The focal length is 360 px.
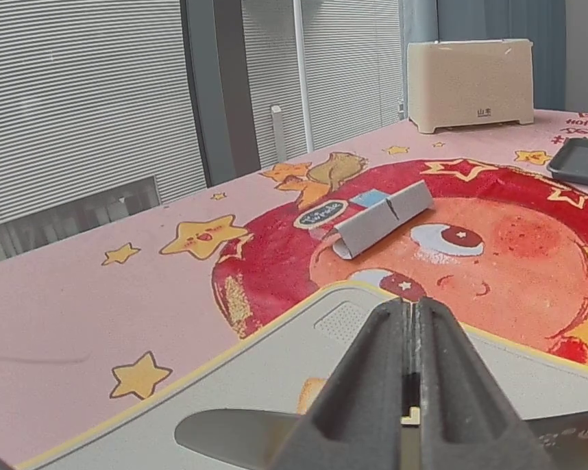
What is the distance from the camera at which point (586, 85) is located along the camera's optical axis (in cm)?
182.0

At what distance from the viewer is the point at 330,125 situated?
1090 mm

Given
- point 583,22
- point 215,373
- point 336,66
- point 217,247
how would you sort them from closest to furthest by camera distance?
point 215,373 < point 217,247 < point 336,66 < point 583,22

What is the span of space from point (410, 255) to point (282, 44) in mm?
812

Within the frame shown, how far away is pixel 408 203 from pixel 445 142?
252 millimetres

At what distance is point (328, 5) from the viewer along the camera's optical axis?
915mm

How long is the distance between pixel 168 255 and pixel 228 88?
0.48 metres

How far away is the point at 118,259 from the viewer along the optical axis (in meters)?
0.34

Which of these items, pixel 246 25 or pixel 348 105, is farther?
pixel 348 105

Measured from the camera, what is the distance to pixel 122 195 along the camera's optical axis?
0.82m

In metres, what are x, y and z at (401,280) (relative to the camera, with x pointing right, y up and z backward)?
(0.074, -0.035, -0.255)

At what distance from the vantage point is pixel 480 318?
8.07 inches

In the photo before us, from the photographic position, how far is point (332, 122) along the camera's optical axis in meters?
1.09

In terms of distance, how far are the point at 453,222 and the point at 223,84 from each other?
0.56 m

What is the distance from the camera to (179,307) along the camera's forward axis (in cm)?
26.9

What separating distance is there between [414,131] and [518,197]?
1.010ft

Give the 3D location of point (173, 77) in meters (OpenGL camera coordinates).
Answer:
(-0.293, 0.341, -0.783)

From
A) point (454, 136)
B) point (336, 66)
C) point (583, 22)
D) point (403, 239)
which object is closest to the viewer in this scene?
point (403, 239)

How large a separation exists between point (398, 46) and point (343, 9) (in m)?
0.27

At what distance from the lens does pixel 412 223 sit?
319mm

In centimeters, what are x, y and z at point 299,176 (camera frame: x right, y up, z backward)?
(0.6, 7.5, -46.8)

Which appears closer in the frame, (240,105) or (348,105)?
(240,105)

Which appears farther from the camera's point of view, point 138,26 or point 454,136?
point 138,26
